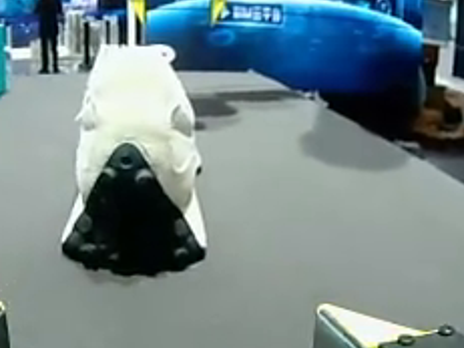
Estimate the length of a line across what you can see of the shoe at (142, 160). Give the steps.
Physical size ≈ 7.2 cm
Edges: (77, 160), (199, 160)
Size in pixels = 199 - 77 = 122 px
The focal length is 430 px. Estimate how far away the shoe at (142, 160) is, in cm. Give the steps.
Distance from the camera = focal length · physical size / size in pixels = 430 · 7.2 / 122 = 25.4 cm
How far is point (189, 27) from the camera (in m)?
2.227
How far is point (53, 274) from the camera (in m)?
0.240
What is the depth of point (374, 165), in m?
0.432
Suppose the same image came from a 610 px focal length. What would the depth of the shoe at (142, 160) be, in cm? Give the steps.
Distance from the camera = focal length · physical size / size in pixels = 610 · 7.2 / 122 = 36.0 cm
